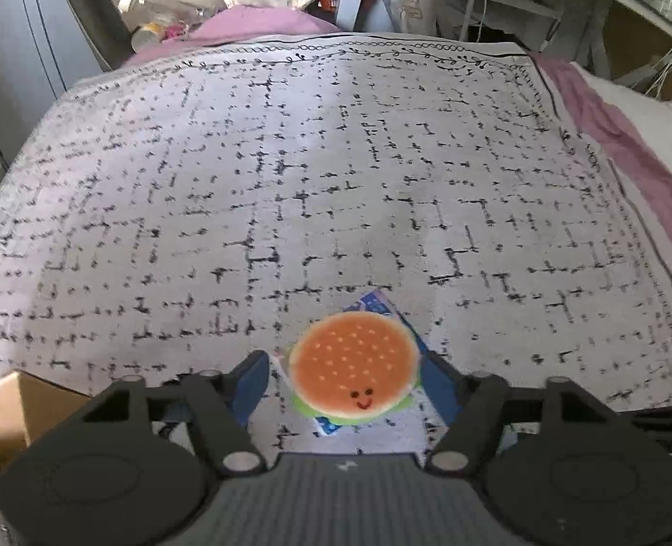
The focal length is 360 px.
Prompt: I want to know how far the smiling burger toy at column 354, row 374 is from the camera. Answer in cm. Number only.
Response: 15

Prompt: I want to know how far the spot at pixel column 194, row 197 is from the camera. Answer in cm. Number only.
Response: 28

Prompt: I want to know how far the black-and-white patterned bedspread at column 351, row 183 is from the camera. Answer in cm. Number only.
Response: 27

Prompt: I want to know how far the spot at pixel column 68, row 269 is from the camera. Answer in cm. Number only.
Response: 24

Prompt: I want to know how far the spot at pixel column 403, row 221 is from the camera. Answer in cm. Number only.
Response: 25

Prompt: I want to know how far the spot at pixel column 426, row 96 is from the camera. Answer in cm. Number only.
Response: 35

